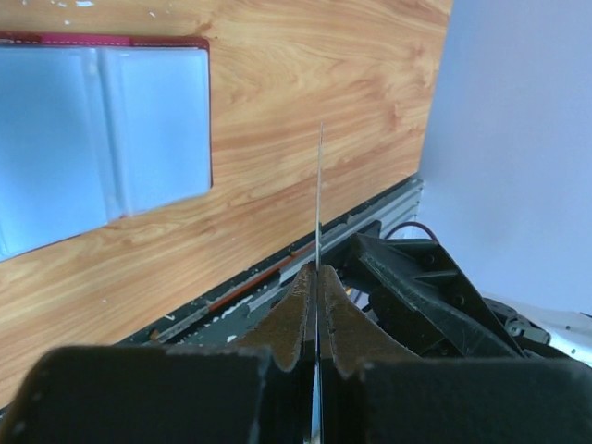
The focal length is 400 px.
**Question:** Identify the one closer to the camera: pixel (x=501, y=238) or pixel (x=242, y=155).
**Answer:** pixel (x=242, y=155)

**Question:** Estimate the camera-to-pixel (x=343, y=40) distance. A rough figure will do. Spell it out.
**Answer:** forty centimetres

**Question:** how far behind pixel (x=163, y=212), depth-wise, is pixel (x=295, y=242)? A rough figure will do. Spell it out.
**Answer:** sixteen centimetres

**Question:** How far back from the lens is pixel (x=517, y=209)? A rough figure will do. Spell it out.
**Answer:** sixty-eight centimetres

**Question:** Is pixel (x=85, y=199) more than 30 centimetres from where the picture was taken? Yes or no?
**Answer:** no

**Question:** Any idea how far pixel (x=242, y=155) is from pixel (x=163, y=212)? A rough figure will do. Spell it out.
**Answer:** eight centimetres

